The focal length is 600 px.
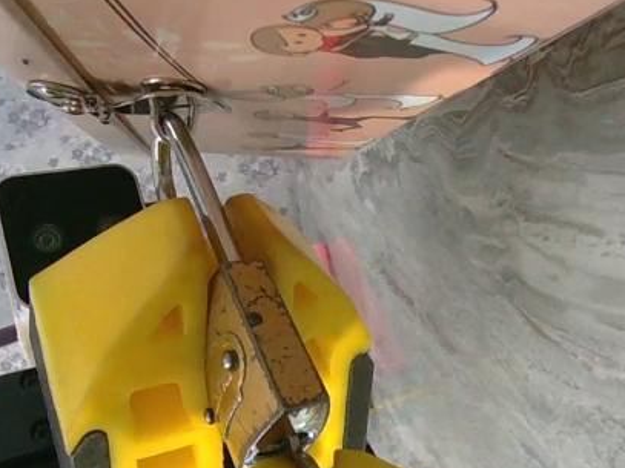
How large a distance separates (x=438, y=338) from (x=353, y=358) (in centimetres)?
20.8

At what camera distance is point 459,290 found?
0.851 feet

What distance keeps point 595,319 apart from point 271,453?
0.385 ft

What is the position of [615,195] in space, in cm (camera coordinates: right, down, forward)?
(7.4, -0.9, 14.7)

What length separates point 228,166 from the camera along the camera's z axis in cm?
72.7

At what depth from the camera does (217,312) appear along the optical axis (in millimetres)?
90

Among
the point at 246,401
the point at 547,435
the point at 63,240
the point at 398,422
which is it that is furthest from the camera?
the point at 398,422

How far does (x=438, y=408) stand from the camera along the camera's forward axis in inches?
12.85

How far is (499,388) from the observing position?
0.239m

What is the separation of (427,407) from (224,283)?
0.941ft

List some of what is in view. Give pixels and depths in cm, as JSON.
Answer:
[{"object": "marbled table", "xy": [615, 276], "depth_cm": 15.3}, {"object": "scuffed brass padlock", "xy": [257, 361], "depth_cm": 7.9}, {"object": "key", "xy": [307, 461], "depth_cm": 8.3}]

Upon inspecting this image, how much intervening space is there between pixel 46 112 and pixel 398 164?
0.553 meters

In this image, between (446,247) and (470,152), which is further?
(446,247)

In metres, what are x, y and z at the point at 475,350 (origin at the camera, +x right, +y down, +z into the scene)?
(0.070, 0.050, 0.256)

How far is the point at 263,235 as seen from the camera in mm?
101

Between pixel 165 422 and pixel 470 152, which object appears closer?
pixel 165 422

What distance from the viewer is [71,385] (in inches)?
3.37

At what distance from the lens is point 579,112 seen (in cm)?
15.4
